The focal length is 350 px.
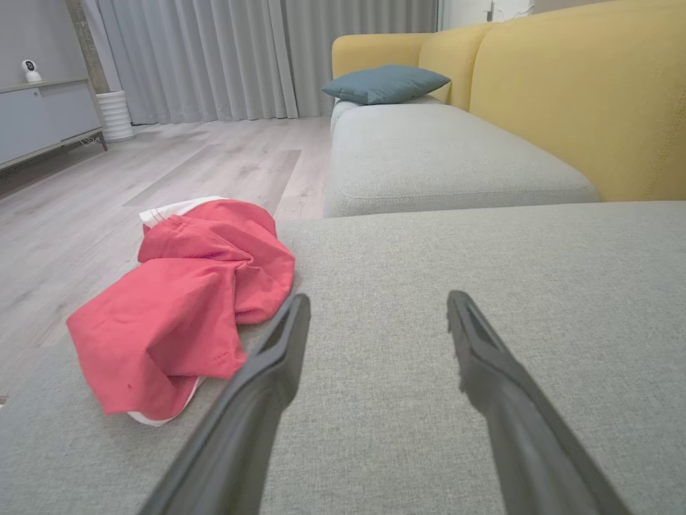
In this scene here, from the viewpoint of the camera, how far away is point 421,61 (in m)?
2.49

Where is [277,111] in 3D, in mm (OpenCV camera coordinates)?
(-654, -1478, 3665)

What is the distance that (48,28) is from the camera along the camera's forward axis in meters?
2.66

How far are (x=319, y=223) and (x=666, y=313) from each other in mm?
389

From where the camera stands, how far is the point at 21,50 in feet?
8.02

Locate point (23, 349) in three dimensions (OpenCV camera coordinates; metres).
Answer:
(-0.785, 0.227, 0.891)

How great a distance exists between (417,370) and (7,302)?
133.1cm

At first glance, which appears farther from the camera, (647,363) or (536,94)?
(536,94)

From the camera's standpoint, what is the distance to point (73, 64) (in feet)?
9.43

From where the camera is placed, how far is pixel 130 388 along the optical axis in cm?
20.8

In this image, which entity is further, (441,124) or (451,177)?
(441,124)

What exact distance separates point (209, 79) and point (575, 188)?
3.72 meters

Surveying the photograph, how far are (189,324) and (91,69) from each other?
355.0cm

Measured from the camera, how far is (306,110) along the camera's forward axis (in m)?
3.69

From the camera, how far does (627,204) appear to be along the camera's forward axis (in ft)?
1.53

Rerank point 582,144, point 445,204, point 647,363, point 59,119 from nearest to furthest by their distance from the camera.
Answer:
point 647,363 < point 445,204 < point 582,144 < point 59,119

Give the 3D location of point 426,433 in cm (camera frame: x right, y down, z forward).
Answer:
(5.1, 10.8, 20.4)

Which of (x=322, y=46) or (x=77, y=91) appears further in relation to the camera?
(x=322, y=46)

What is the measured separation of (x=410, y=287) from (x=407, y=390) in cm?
11.2

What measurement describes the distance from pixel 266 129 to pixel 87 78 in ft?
4.18

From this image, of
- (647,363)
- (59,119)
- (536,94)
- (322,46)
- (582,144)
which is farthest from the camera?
(322,46)

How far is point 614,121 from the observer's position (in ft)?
2.17

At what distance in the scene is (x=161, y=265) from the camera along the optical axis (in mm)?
284
